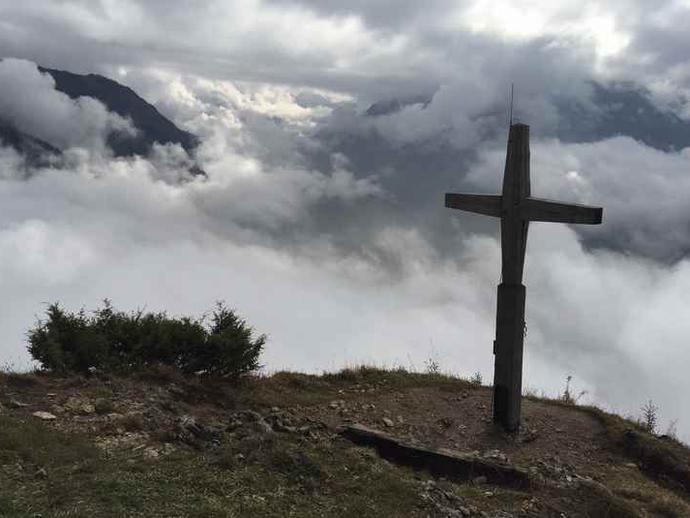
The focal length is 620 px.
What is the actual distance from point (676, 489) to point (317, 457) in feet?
20.4

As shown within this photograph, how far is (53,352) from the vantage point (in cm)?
1078

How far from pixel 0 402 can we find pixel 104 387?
1.49 metres

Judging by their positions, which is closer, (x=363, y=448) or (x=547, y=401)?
(x=363, y=448)

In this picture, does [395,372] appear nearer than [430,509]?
No

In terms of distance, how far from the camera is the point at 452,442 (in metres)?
10.8

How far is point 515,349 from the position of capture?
11.3 metres

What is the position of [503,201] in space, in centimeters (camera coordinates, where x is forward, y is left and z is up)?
(1136, -286, 103)

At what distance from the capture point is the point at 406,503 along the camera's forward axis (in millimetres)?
7060

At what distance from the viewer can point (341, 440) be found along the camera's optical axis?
8.97m

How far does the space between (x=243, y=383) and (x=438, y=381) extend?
15.0ft

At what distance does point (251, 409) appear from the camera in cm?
1073

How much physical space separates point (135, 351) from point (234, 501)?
5.77 meters

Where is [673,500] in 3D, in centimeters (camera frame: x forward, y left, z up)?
(901, -467, -343)

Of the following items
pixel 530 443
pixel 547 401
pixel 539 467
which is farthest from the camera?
pixel 547 401

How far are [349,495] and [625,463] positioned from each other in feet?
19.5

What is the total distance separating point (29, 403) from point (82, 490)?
3480mm

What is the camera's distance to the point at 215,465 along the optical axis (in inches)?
288

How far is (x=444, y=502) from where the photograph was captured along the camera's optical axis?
729 cm

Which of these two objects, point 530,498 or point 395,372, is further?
point 395,372

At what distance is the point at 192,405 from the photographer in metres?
10.4

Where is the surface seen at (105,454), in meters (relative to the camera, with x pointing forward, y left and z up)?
(7.50, 2.91, -2.37)

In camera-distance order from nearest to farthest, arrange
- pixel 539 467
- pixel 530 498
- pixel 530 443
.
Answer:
1. pixel 530 498
2. pixel 539 467
3. pixel 530 443
